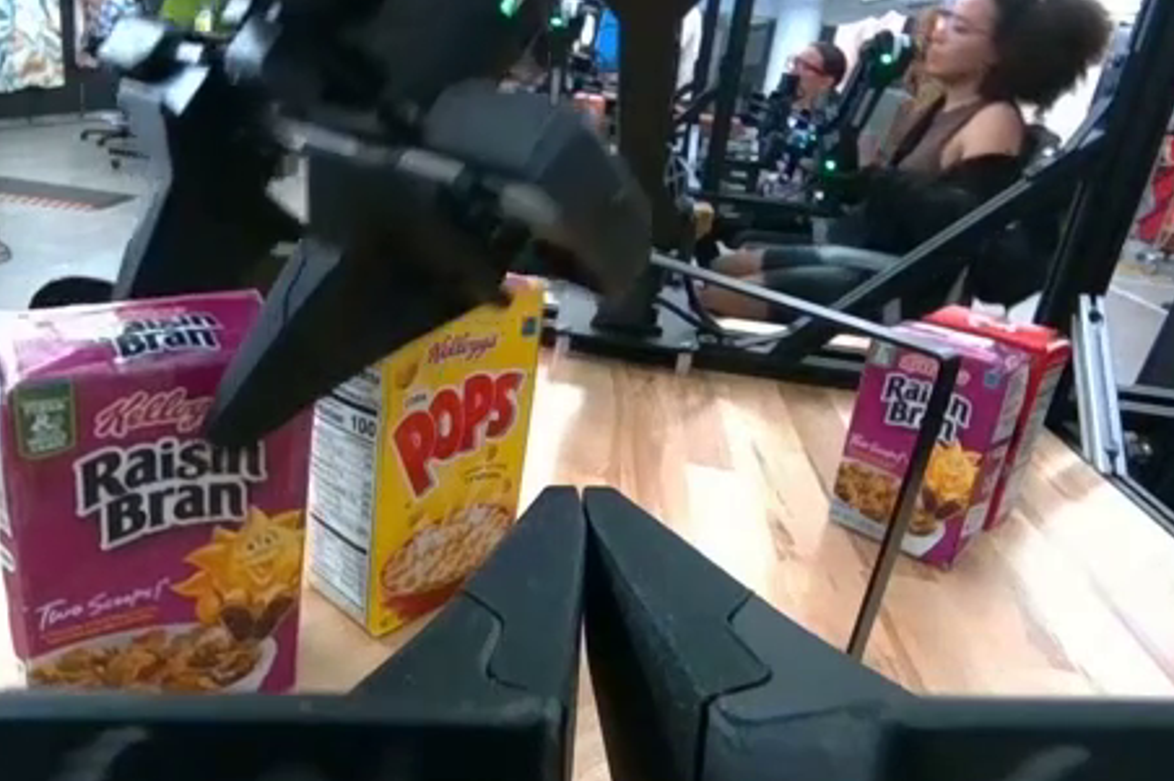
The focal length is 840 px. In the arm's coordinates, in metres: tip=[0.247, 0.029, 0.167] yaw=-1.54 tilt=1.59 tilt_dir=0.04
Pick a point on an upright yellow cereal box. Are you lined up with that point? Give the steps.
Upright yellow cereal box: pixel (442, 455)
Spot straight below the gripper: below the picture
Gap right in the picture ≈ -0.029 m
Gap up in the picture ≈ 0.182 m
Picture right, in the arm's axes = (cos(yaw), sin(yaw)) = (cos(-1.54), sin(-1.54)) = (0.031, -1.000)
Picture up, in the arm's axes = (-sin(yaw), cos(yaw)) = (1.000, 0.031)
Move = gap right × picture right + gap up × picture up = -0.029 × (0.031, -1.000) + 0.182 × (1.000, 0.031) = (0.181, 0.035) m
Target = tip + move = (0.247, 0.029) + (0.181, 0.035) = (0.428, 0.064) m
Length of the move = √(0.181² + 0.035²) = 0.184 m
Lined up (within 0.02 m)? 0.184 ≥ 0.02, so no
